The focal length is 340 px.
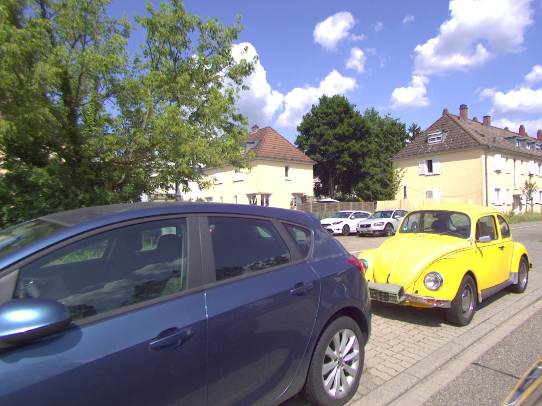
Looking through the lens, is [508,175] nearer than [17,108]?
No

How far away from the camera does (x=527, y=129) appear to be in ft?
139

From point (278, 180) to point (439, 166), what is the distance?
1541 centimetres

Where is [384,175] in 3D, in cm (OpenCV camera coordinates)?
(1701, -397, 4999)

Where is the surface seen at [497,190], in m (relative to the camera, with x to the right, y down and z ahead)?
(19.89, -1.06, 29.38)

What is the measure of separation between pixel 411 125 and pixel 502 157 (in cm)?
2470

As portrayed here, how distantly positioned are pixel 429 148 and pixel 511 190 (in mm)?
8199

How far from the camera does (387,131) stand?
5284cm

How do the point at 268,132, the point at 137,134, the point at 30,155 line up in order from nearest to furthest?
the point at 137,134
the point at 30,155
the point at 268,132

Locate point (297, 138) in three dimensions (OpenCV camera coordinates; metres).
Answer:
(3.19, -7.27, 39.57)

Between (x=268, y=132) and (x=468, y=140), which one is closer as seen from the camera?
(x=468, y=140)

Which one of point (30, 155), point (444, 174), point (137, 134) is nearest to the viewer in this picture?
point (137, 134)

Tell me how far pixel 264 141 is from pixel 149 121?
25.8m

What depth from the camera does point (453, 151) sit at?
100ft

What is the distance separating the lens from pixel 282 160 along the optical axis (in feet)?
113

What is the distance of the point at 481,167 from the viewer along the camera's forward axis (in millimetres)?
28529

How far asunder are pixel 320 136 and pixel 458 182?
14718 millimetres

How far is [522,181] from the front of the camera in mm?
32555

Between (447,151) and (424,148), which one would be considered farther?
(424,148)

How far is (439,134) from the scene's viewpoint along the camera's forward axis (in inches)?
1267

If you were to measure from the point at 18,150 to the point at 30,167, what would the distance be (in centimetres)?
171

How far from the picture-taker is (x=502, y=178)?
98.8 ft

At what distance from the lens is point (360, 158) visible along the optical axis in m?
39.0
